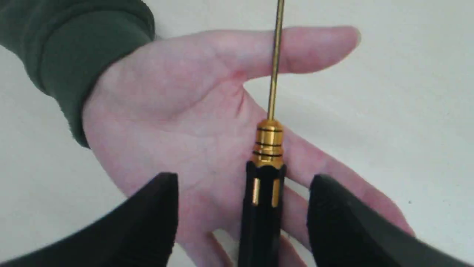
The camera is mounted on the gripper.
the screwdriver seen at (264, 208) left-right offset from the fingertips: Right 0.009 metres.
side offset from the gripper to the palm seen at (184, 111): Left 0.026 metres.
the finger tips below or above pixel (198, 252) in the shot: Above.
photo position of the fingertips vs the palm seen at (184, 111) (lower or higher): Lower.
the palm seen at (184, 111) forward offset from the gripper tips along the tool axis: 0.035 metres.
